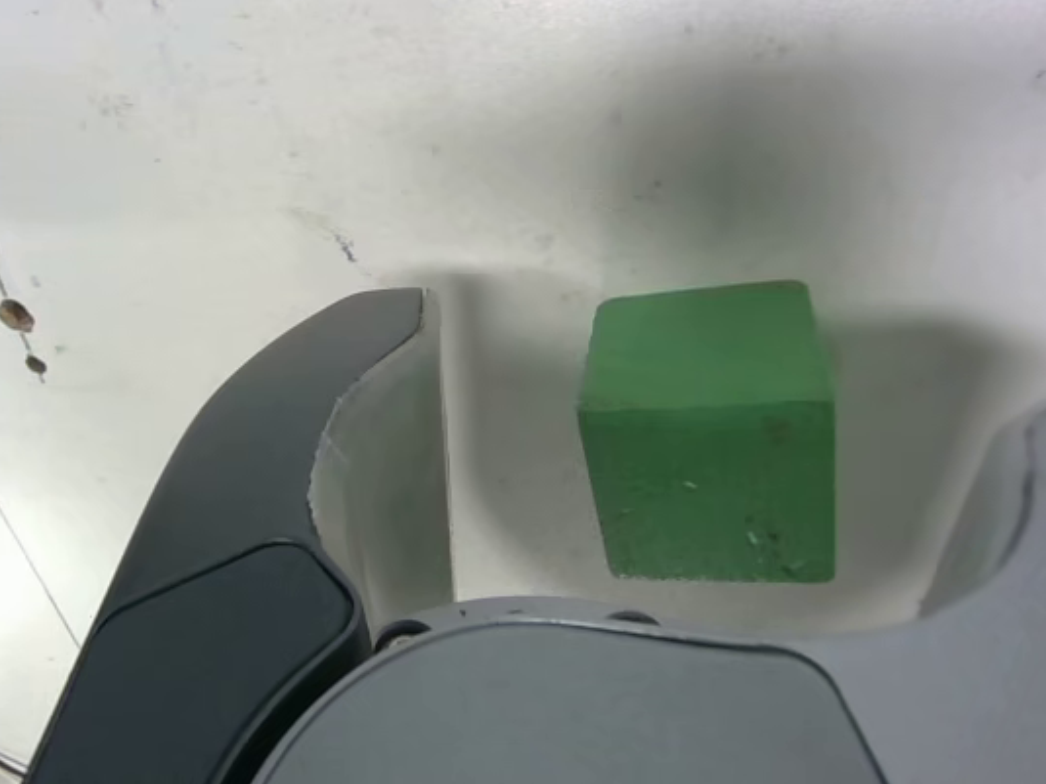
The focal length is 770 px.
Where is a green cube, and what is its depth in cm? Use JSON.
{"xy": [708, 425], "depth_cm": 12.0}
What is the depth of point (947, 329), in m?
0.142
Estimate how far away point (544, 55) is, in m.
0.135
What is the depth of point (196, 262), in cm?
18.3
